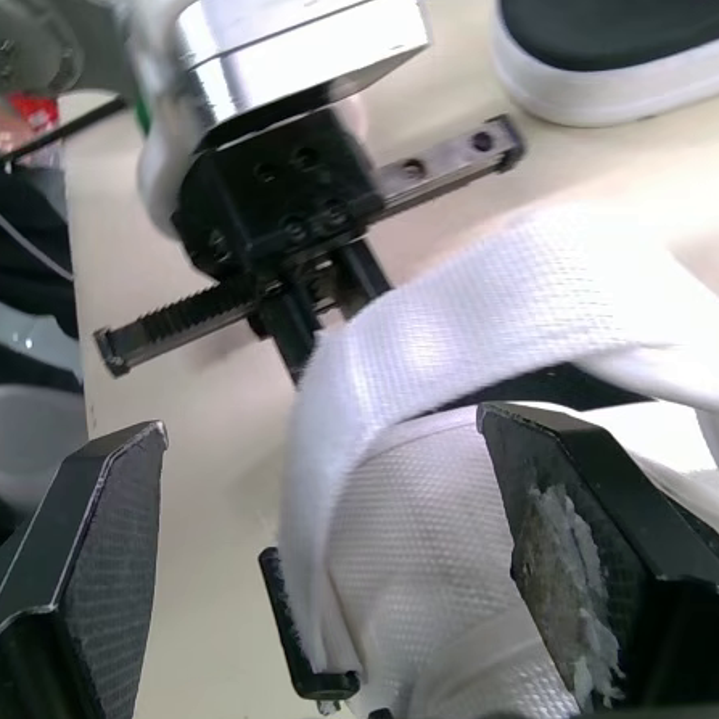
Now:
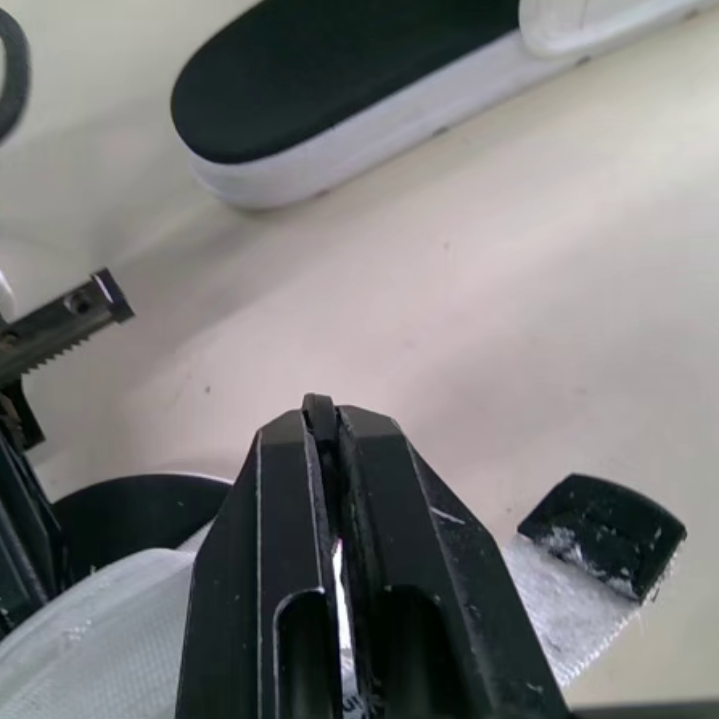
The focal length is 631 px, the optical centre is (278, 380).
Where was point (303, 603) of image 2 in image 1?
on the gripper
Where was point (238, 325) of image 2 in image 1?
hidden
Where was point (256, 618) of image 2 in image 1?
on the gripper
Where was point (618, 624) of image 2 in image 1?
out of view
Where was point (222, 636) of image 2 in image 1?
on the gripper
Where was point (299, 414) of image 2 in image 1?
on the gripper
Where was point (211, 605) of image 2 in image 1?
on the gripper
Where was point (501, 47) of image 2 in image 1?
out of view
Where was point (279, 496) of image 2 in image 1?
on the gripper
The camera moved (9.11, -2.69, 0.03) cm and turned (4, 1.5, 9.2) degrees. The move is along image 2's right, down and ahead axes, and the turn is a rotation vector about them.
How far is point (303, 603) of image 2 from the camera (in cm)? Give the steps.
Match in image 1: it moves with the camera, so can't triangulate
Depth by eye ≈ 6.2 cm
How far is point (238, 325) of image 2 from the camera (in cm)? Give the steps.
Match in image 1: hidden, so can't triangulate
Depth by eye ≈ 20.6 cm
